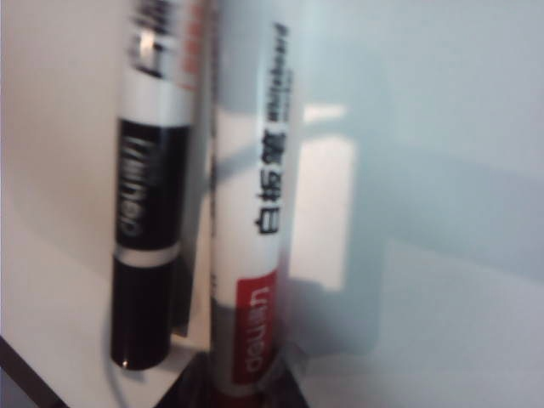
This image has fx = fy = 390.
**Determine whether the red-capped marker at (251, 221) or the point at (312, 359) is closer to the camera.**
the red-capped marker at (251, 221)

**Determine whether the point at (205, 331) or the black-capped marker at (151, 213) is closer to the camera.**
the black-capped marker at (151, 213)

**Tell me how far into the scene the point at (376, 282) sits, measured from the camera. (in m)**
0.087 m

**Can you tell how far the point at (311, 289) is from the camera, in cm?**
9.2 cm

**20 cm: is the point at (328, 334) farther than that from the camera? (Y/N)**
N

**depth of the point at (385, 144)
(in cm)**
7.8 cm

